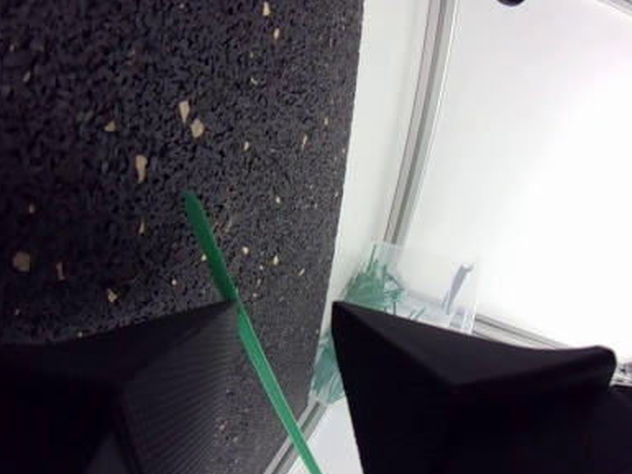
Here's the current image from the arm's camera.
**I want to know how far the surface at 526,302 is from the camera. (Unit: millimetres) A rough figure will do. Tell me briefly.**
I'd estimate 717mm.

**Where along the depth axis is the surface at 425,5, counting from the camera, in millimetres? A rough figure will do. Tell me briefly.**
Approximately 421mm.

**Estimate the camera's range to the surface at 473,266. (Unit: millimetres) A rough figure will do. Tell me briefly.**
Depth: 543mm.

